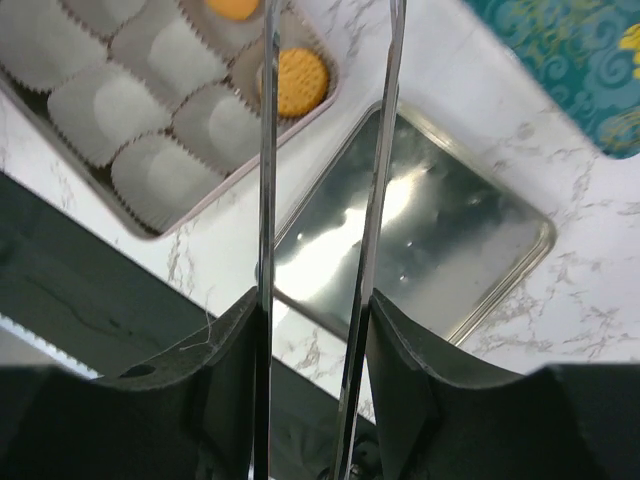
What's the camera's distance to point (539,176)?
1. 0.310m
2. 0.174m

1

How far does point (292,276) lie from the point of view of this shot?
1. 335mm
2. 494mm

1

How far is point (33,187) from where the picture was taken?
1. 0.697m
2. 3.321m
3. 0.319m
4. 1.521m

3

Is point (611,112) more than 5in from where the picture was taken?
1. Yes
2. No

1

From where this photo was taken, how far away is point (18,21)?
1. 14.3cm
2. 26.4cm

2

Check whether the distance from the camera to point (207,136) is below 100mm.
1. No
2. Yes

1

